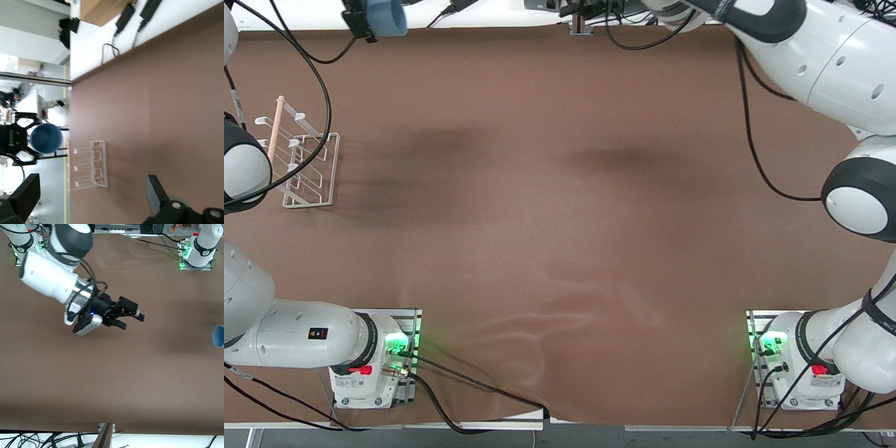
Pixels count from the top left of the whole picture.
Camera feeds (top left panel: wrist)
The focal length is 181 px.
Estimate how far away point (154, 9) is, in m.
0.677
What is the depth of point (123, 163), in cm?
80.3
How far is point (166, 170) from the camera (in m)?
0.614
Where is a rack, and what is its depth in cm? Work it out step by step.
Location: (96, 163)
Edges: (86, 147), (88, 187)
Apparent size = sqrt((88 - 86)^2 + (187 - 147)^2) = 40 px
Real size: about 22.9 cm
Depth = focal length * real size / apparent size = 181 * 22.9 / 40 = 103.6 cm
